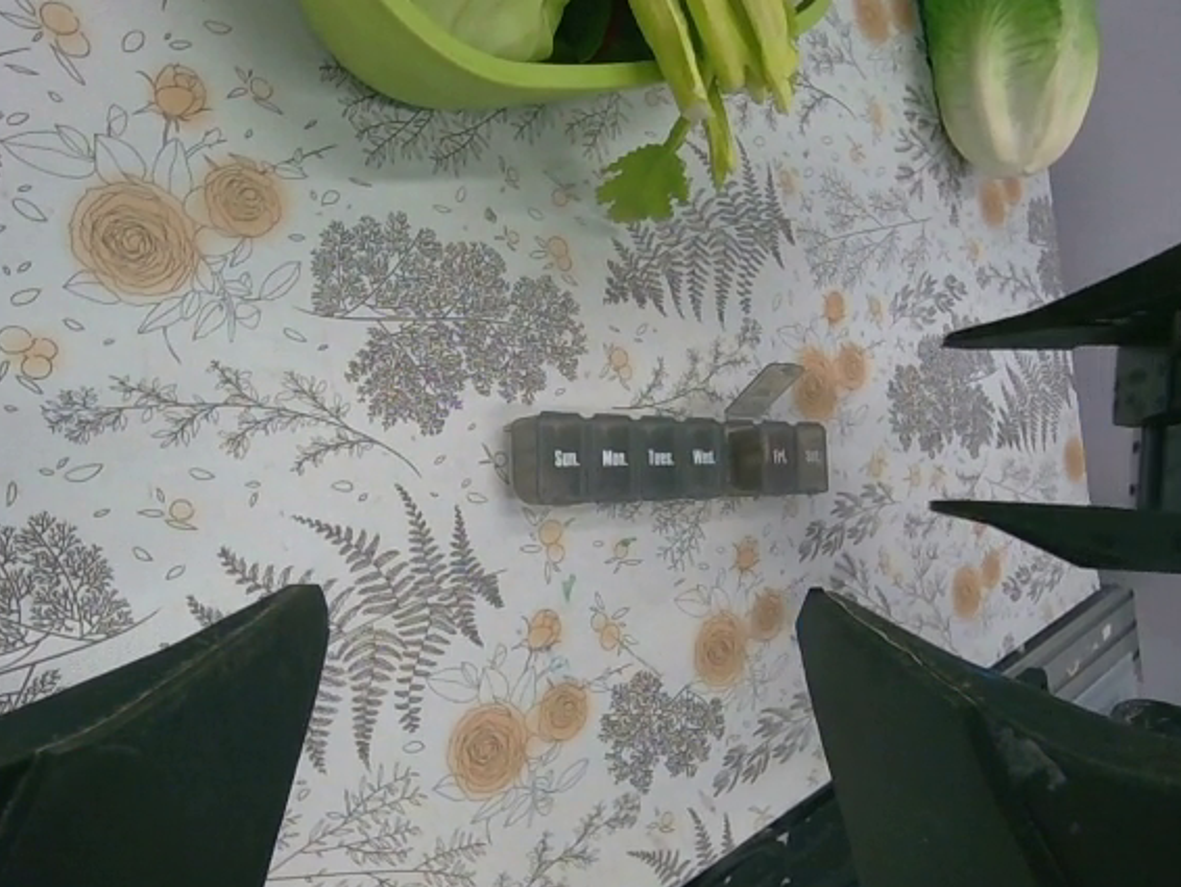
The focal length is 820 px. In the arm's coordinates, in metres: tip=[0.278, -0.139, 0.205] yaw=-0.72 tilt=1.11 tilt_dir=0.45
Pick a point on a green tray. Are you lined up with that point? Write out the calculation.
Green tray: pixel (389, 42)
Where the gripper would land if lowered vertically: (252, 595)
Offset right in the image ≈ 0.015 m
Offset up in the image ≈ 0.180 m
Image right, in the arm's axes = (cos(yaw), sin(yaw)) = (cos(-0.72), sin(-0.72)) = (0.752, -0.659)
Image up, in the arm's axes = (-sin(yaw), cos(yaw)) = (0.659, 0.752)
Move = offset right × image right + offset up × image up = 0.015 × (0.752, -0.659) + 0.180 × (0.659, 0.752) = (0.130, 0.125) m
Goal = tip + move = (0.278, -0.139) + (0.130, 0.125) = (0.408, -0.014) m
Distance to move = √(0.130² + 0.125²) = 0.180 m
Lined up (within 0.02 m)? 0.180 ≥ 0.02, so no
